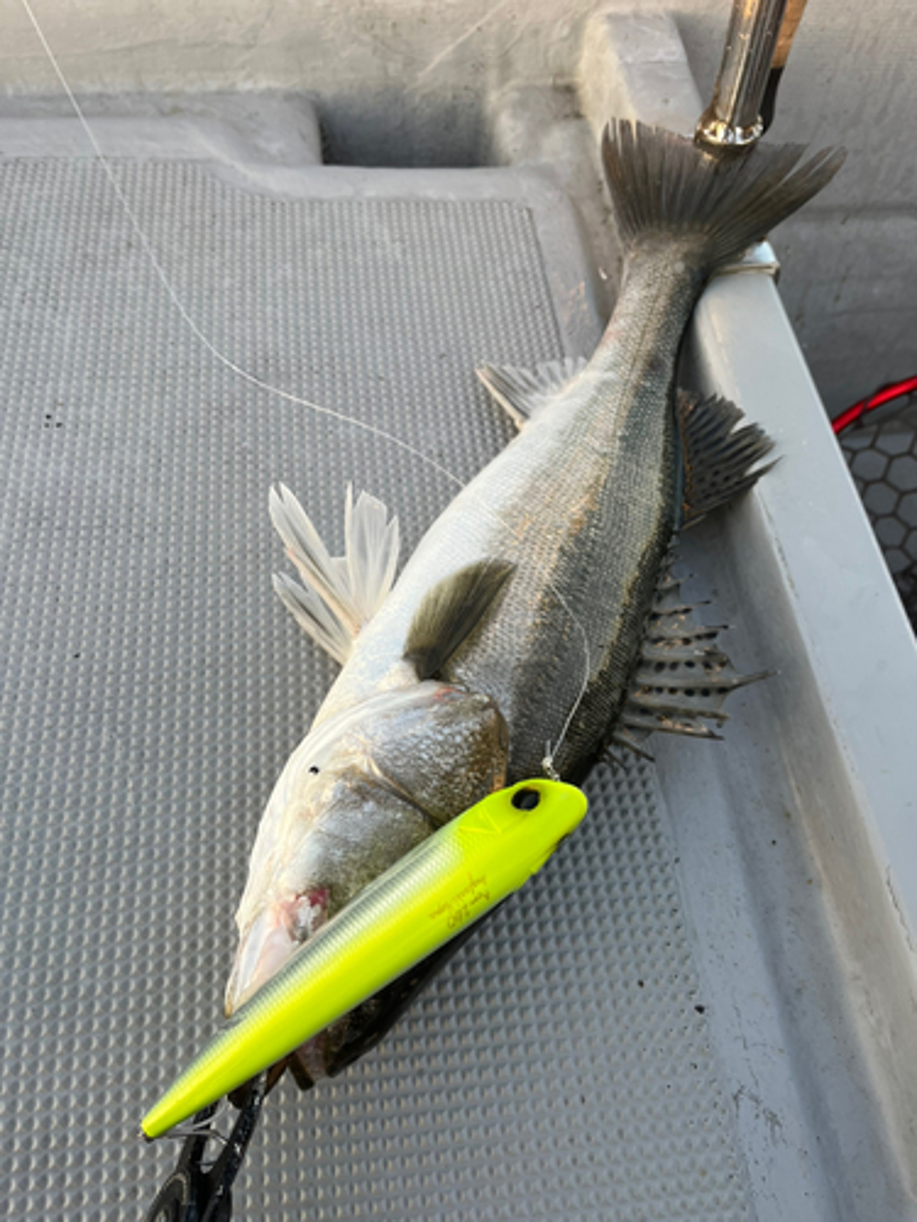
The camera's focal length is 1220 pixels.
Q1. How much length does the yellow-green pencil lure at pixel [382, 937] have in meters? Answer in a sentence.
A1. It measures roughly 0.171 m.

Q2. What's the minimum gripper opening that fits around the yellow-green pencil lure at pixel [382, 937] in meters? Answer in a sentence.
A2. That'd be about 0.026 m.

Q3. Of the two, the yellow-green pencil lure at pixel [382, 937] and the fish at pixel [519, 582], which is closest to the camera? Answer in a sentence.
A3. The yellow-green pencil lure is the nearer one.

